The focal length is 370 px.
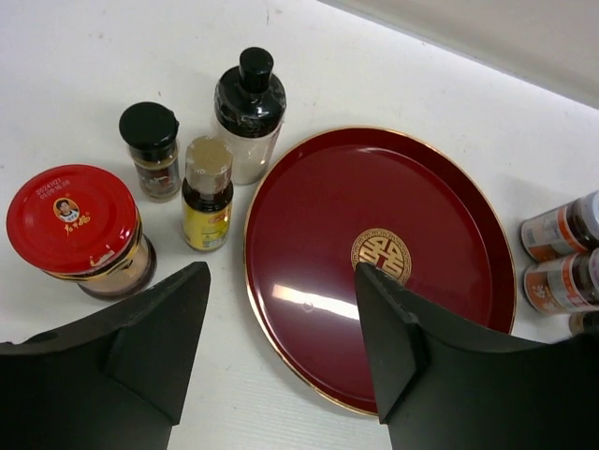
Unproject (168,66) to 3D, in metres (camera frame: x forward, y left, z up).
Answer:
(0.407, 0.139, 0.184)

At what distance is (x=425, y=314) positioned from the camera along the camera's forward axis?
89 millimetres

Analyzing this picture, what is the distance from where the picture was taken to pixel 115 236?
20.5 cm

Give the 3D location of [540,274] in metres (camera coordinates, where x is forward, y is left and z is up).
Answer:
(0.408, -0.280, -0.050)

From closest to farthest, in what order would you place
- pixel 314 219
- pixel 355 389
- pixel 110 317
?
pixel 110 317
pixel 355 389
pixel 314 219

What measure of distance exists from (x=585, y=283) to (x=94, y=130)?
51.1 centimetres

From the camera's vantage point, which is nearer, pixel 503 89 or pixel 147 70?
pixel 147 70

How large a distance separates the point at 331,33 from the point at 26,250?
44.5 cm

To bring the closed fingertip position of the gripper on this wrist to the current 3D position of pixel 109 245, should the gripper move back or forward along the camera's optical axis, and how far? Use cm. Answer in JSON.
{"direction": "forward", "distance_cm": 5.3}

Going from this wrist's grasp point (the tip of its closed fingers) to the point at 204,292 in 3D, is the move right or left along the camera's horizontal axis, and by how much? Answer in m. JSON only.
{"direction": "left", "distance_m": 0.030}

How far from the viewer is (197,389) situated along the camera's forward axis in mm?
313

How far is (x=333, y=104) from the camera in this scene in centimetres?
44.6

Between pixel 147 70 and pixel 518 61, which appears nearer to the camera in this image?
pixel 147 70

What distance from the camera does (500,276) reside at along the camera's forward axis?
0.409 meters

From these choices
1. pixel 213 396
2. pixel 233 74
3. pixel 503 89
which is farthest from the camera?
pixel 503 89

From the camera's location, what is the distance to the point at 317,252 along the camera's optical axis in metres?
0.376

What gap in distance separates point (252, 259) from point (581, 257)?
1.103ft

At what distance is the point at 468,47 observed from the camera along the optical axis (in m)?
0.540

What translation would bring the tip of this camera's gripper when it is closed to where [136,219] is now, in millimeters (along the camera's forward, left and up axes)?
(66, 88, 23)

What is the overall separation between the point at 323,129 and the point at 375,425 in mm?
317

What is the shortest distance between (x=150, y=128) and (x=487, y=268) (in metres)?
0.383

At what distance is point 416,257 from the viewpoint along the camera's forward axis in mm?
402

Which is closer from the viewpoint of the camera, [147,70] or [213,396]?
[213,396]

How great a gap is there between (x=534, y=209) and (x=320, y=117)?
12.02 inches

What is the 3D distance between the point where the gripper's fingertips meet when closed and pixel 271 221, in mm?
228

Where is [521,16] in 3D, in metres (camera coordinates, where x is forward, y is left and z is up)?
(0.490, -0.311, 0.290)

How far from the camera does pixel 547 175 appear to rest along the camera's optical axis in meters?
0.497
